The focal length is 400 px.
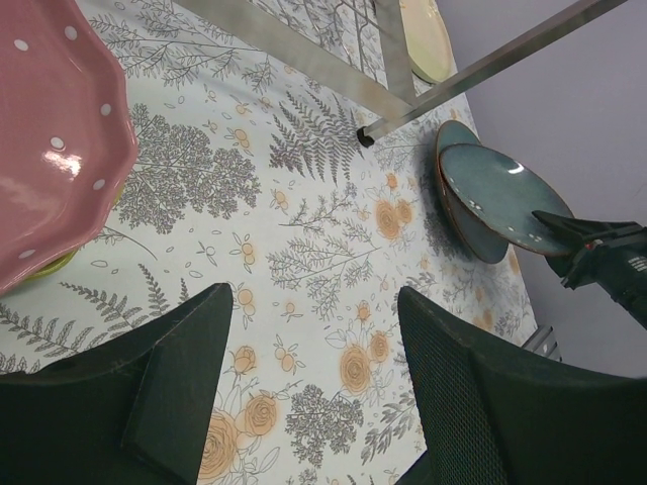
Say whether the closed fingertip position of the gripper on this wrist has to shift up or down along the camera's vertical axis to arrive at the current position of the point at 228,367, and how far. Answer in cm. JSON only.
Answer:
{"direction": "down", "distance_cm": 6.3}

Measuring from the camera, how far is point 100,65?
0.217 metres

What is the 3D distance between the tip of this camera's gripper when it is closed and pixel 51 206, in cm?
13.7

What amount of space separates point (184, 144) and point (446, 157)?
1.184ft

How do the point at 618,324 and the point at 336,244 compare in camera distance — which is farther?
the point at 618,324

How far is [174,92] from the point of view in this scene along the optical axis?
288 millimetres

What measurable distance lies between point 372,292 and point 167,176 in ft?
0.726

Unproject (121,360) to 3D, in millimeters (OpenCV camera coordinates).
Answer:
(-39, 23, 79)

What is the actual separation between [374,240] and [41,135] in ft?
0.989

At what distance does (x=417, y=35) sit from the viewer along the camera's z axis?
0.610m

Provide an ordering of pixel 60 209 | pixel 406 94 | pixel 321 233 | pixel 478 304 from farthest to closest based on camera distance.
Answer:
pixel 478 304 > pixel 406 94 > pixel 321 233 > pixel 60 209

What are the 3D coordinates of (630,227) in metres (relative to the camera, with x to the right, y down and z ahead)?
(0.390, -0.023, 0.485)

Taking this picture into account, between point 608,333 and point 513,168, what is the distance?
0.349 meters

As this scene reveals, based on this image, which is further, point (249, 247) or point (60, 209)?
point (249, 247)

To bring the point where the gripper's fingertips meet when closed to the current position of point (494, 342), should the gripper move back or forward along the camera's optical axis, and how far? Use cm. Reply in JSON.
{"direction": "back", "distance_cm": 5.9}

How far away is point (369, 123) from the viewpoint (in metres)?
0.466

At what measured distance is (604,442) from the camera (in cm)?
4.6

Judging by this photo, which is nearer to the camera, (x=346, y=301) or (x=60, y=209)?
(x=60, y=209)

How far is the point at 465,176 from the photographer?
536 millimetres

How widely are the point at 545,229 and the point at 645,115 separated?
0.270 meters

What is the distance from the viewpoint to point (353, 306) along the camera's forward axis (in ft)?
1.207

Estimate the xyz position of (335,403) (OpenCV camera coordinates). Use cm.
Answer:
(1.6, 12.9, 32.4)

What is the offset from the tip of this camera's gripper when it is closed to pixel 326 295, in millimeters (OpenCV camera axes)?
(10, 25, 197)

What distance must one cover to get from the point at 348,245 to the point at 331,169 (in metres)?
0.077

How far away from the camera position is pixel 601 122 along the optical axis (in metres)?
0.625

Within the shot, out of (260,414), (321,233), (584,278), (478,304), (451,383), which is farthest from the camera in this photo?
(478,304)

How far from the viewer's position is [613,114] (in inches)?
24.20
